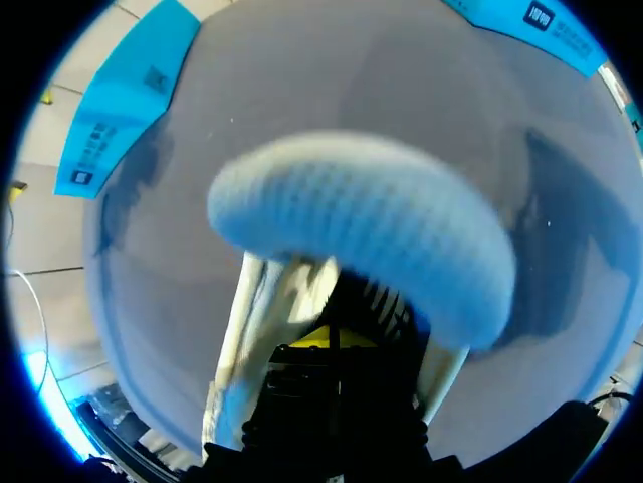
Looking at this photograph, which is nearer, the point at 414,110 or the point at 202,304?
the point at 414,110

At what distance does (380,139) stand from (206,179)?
0.481 feet

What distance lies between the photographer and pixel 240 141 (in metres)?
0.147

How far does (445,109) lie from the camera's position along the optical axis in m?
0.118

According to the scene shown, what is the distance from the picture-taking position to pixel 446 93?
117mm

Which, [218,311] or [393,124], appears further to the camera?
[218,311]

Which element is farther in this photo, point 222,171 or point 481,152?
point 222,171

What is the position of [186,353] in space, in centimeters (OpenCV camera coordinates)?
(-16.5, 11.7, 16.9)

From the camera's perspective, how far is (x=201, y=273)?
0.158 m

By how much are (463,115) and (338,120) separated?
98mm

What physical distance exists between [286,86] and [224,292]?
0.182 metres

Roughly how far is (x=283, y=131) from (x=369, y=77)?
0.082m

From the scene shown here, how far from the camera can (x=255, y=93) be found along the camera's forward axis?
144 mm

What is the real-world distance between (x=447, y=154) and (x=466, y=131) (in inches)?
1.17

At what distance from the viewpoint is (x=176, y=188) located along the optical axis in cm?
16.2

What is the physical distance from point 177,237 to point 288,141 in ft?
0.457

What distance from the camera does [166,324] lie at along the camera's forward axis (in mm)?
174

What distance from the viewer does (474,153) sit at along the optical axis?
116 mm

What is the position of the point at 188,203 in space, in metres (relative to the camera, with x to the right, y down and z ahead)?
(-0.136, -0.041, 0.159)

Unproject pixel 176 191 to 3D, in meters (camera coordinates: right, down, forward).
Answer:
(-0.159, -0.056, 0.162)

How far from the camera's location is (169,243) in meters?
0.166
